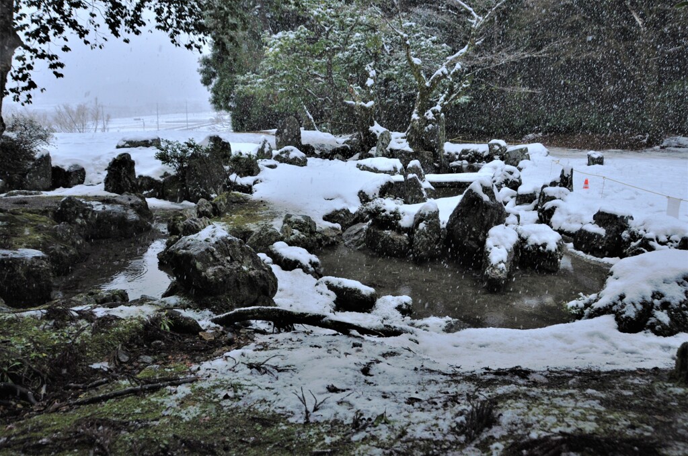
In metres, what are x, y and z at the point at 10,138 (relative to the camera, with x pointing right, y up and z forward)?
(-9.75, 2.62, 12.29)

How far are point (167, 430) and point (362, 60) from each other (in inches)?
923

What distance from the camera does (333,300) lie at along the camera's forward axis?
669 centimetres

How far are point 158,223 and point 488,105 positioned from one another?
23045 mm

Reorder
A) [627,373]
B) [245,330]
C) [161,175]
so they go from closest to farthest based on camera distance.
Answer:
[627,373] → [245,330] → [161,175]

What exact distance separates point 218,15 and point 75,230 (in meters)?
5.73

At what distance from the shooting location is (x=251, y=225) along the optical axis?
408 inches

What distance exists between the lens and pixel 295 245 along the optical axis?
924 centimetres

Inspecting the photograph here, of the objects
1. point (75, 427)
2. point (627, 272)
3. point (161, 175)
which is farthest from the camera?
point (161, 175)

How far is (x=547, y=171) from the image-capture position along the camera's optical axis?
16820 mm

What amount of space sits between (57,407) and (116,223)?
26.2 ft

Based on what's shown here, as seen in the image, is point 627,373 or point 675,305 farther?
point 675,305

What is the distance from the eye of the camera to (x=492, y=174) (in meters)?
16.5

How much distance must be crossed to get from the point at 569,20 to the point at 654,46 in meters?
4.42

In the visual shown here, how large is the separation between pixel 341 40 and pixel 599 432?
68.2 ft

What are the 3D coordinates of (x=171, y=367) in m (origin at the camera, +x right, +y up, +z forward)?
(-1.30, -1.05, 3.18)

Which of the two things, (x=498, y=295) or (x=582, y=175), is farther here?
(x=582, y=175)

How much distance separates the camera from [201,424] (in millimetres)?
2369

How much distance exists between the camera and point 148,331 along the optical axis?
11.8 ft

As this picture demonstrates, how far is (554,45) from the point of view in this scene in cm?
2259

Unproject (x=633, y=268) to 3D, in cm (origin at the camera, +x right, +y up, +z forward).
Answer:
(366, -52, 532)

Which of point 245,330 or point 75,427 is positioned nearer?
point 75,427

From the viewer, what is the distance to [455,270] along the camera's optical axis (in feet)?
28.9
